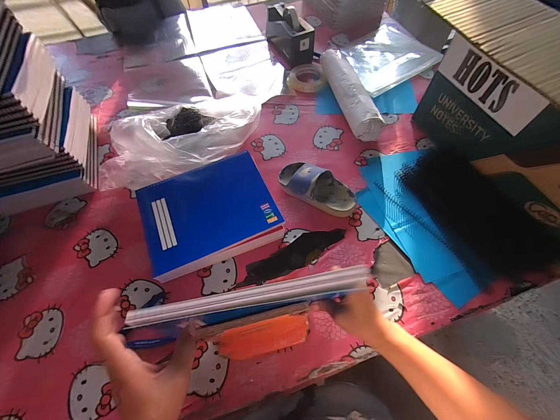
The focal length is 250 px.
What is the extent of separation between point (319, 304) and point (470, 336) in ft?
4.17

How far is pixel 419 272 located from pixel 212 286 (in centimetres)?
38.9

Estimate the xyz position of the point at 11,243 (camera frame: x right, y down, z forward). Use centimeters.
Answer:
(-57.8, 7.3, 54.6)

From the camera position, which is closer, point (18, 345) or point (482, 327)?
point (18, 345)

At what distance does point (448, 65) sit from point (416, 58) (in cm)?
35.2

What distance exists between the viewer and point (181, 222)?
493 millimetres

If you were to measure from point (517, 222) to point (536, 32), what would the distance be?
1.028ft

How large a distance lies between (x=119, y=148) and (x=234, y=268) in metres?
0.37

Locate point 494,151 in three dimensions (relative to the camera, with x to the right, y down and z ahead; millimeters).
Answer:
(415, -114, 491)

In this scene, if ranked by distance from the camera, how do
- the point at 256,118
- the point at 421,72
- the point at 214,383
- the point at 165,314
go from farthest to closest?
1. the point at 421,72
2. the point at 256,118
3. the point at 214,383
4. the point at 165,314

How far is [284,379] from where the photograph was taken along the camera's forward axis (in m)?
0.40

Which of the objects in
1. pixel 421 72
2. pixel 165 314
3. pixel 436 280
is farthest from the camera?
pixel 421 72

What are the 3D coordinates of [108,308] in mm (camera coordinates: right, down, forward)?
(-168, 96, 249)

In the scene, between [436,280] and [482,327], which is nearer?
[436,280]

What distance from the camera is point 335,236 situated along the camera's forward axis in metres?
0.52

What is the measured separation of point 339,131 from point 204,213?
0.40 metres

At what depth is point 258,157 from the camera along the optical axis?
0.63 meters

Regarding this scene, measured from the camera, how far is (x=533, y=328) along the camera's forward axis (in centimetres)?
121.7

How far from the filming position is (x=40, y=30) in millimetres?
1257

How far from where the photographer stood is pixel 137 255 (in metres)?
0.52

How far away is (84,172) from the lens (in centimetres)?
56.0

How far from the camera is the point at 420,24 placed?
0.84 m

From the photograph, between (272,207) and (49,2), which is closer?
(272,207)
